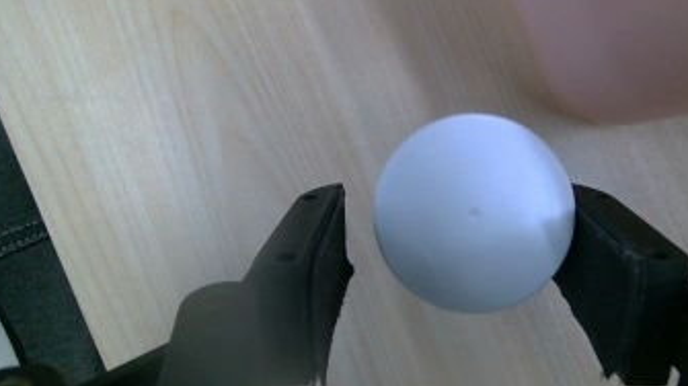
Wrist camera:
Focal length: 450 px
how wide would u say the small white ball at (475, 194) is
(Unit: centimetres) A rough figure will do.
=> 4 cm
